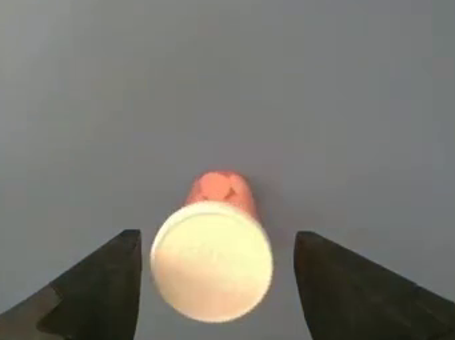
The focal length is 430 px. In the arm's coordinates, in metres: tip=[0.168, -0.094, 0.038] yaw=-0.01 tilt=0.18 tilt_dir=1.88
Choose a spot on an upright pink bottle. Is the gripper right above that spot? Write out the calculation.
Upright pink bottle: at (212, 254)
Spot straight below the gripper: (219, 248)
Gap right in the image ≈ -0.002 m
Gap up in the image ≈ 0.007 m
Image right, in the arm's axes = (cos(yaw), sin(yaw)) = (cos(-0.01), sin(-0.01)) = (1.000, -0.010)
Image up, in the arm's axes = (-sin(yaw), cos(yaw)) = (0.010, 1.000)
Move = gap right × image right + gap up × image up = -0.002 × (1.000, -0.010) + 0.007 × (0.010, 1.000) = (-0.002, 0.007) m
New position = tip + move = (0.168, -0.094) + (-0.002, 0.007) = (0.166, -0.087) m
Distance to move = √((-0.002)² + 0.007²) = 0.007 m
Lined up (within 0.02 m)? 0.007 < 0.02, so yes
